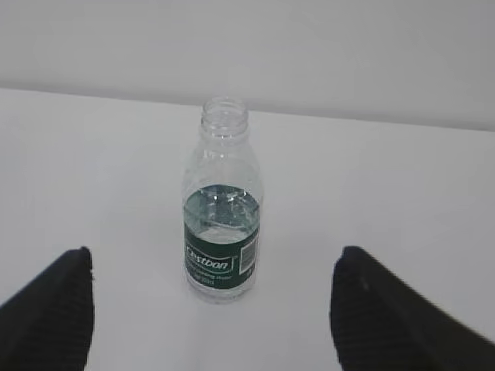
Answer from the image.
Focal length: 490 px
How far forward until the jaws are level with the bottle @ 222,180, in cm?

19.0 centimetres.

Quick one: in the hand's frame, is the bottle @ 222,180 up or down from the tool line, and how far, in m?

Down: 0.072 metres.

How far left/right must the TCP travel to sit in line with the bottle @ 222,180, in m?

Right: 0.012 metres.

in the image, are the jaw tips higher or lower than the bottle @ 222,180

Lower.

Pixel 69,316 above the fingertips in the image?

No.

